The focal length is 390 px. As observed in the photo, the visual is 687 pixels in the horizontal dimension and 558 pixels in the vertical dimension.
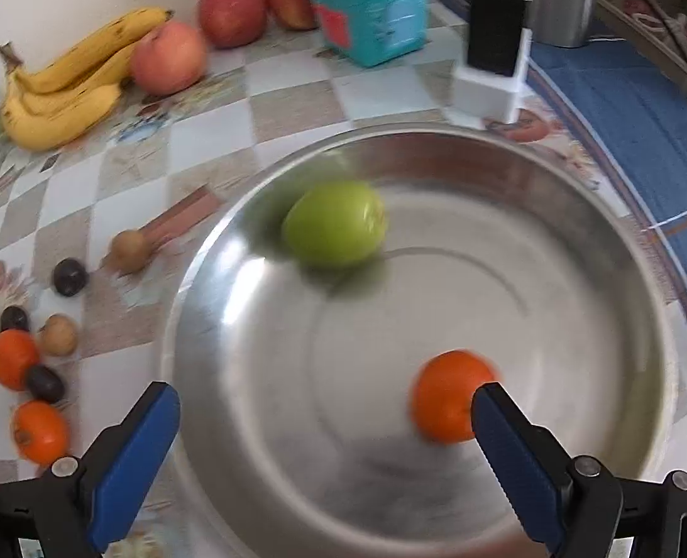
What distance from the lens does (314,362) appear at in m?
0.178

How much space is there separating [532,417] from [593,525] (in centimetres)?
11.3

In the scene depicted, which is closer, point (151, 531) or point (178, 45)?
point (151, 531)

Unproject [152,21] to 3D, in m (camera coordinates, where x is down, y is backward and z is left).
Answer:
(-0.258, -0.286, 0.186)

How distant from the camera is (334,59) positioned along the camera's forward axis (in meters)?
0.291

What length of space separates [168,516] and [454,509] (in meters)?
0.133

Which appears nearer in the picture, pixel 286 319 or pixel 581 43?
pixel 286 319

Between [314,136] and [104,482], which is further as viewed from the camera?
[314,136]

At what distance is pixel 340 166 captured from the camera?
20.0 centimetres

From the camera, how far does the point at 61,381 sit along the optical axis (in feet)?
0.577

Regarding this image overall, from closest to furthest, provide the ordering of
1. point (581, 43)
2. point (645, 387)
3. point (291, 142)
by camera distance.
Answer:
point (645, 387) → point (291, 142) → point (581, 43)

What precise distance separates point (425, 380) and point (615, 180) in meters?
0.195

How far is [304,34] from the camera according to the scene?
0.322 meters

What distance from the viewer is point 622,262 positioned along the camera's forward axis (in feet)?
0.501

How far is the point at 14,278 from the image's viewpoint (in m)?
0.227

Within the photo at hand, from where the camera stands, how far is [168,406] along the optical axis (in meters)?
0.098

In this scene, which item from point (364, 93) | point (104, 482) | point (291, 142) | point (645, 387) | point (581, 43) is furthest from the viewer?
point (581, 43)

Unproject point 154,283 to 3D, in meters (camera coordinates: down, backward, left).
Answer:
(0.002, -0.208, 0.111)

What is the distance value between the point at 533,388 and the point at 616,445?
5.1 cm

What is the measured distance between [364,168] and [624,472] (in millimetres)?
197

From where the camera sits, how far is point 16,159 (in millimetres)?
316

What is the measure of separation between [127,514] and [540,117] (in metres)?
0.311

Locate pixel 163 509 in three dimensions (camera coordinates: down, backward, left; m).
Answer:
(0.113, -0.148, 0.086)
